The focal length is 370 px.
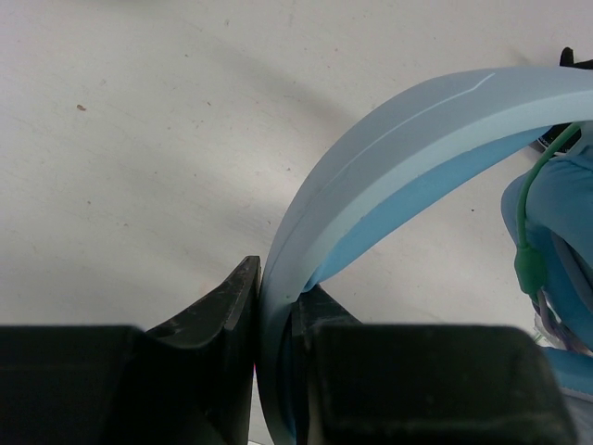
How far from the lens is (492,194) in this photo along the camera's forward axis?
0.427 meters

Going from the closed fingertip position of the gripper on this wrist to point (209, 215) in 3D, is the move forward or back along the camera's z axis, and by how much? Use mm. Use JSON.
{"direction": "forward", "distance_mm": 180}

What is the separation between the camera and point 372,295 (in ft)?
1.229

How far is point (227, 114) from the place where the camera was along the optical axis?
13.34 inches

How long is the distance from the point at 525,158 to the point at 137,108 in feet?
1.461

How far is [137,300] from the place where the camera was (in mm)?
309

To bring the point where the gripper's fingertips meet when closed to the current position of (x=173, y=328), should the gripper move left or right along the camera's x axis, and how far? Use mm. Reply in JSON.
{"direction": "left", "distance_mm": 19}

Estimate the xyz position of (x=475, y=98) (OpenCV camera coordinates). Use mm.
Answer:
(45, -31, 88)

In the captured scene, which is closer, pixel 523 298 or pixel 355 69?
pixel 355 69

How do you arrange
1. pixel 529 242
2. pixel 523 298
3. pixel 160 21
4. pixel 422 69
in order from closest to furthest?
1. pixel 529 242
2. pixel 160 21
3. pixel 422 69
4. pixel 523 298

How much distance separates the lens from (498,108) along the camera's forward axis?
8.1cm

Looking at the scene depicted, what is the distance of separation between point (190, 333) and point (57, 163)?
289 millimetres

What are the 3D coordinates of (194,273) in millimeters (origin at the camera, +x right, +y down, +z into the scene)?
(-85, 42, 323)

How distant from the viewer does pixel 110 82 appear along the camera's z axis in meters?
0.310

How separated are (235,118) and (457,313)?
31.7 cm

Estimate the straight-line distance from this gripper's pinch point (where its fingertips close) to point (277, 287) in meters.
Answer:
0.051

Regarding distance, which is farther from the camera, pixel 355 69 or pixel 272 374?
pixel 355 69

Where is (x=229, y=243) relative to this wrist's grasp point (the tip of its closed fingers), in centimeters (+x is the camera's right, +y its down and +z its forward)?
(-5.0, -0.1, 18.5)

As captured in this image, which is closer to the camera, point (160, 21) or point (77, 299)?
point (77, 299)

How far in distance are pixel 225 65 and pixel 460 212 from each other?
297 millimetres

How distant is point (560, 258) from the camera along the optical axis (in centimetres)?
15.7

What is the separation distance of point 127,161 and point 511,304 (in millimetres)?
446

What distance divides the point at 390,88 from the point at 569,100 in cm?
33.9

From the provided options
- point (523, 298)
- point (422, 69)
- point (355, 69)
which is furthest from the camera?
point (523, 298)

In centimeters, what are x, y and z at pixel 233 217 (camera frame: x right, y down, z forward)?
(-5.2, -0.8, 33.6)

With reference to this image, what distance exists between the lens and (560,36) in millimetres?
472

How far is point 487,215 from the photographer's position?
42.4 cm
